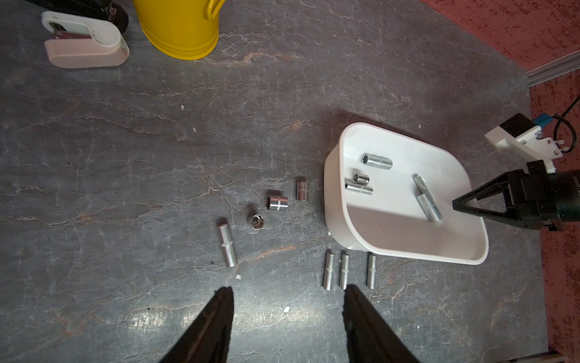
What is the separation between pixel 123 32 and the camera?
0.239 metres

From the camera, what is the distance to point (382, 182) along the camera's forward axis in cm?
35.4

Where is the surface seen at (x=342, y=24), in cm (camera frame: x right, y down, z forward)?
(9.7, -26.1, 36.6)

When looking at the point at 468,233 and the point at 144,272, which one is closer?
the point at 144,272

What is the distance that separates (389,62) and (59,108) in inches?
19.64

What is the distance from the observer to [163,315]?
0.738ft

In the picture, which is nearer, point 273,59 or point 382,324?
point 382,324

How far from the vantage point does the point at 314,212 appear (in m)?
0.306

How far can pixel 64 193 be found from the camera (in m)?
0.206

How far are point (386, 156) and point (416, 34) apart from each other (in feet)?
0.967

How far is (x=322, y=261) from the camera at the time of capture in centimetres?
30.3

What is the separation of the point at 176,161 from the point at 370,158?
11.26 inches

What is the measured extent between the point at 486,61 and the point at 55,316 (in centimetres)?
91.7

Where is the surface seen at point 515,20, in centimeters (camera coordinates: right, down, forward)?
(55.9, -36.7, 49.9)

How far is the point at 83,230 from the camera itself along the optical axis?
0.208 metres

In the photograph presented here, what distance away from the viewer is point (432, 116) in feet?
1.414

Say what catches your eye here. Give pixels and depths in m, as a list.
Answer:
- table (125,157): 0.228 m

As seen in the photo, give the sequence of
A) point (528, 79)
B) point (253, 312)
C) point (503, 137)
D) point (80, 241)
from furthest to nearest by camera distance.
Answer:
point (528, 79) > point (503, 137) > point (253, 312) > point (80, 241)
